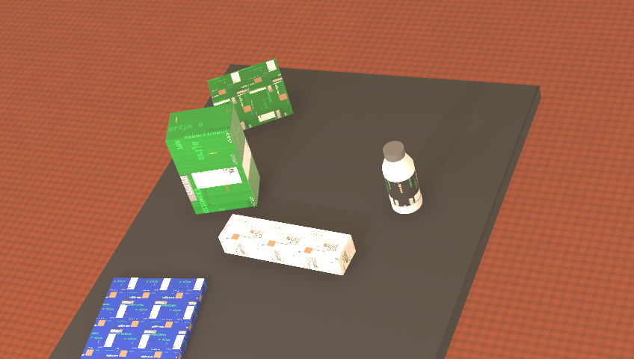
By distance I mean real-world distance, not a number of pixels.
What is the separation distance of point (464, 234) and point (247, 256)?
1.044 feet

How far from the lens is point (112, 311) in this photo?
5.868 feet

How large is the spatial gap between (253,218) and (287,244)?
8.3cm

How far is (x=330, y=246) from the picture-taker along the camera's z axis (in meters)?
1.75

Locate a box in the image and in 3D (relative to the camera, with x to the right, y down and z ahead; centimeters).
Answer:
(253, 93), at (-10.1, -13.6, 198.9)

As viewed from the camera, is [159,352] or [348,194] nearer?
[159,352]

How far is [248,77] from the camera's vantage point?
2.01 m

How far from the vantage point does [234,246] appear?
71.51 inches

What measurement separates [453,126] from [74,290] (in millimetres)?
1224

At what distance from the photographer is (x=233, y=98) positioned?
198.6cm

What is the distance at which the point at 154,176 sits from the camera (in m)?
3.04

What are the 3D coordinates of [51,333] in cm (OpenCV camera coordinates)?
(-58.4, 33.8, 274.4)

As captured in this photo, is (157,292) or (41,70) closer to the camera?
(157,292)

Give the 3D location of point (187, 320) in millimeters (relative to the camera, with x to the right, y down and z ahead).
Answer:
(-181, 197, 1743)

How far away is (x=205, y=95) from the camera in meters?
3.23

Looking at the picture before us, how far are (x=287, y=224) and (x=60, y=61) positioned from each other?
1862mm

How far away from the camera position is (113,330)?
1761mm

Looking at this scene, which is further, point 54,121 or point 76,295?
point 54,121
